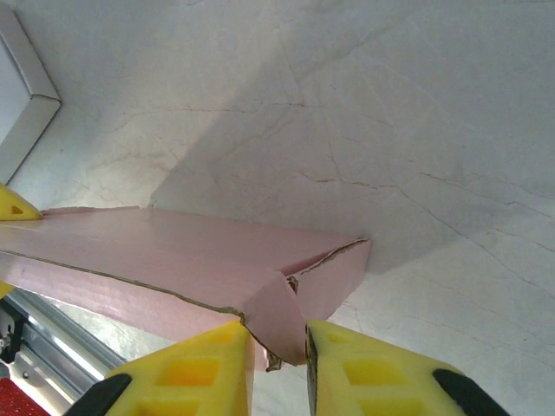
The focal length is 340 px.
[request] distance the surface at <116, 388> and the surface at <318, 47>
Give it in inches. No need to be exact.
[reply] 9 inches.
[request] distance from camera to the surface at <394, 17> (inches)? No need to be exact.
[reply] 8 inches.
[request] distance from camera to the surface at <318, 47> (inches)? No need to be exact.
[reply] 9 inches.
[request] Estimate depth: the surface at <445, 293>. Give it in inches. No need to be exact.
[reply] 8 inches.
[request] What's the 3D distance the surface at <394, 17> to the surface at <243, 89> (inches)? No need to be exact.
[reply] 4 inches.
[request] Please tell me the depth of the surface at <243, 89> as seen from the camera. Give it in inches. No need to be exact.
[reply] 10 inches.
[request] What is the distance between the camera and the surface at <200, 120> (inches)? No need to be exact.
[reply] 11 inches.
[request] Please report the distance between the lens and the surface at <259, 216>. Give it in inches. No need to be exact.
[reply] 10 inches.
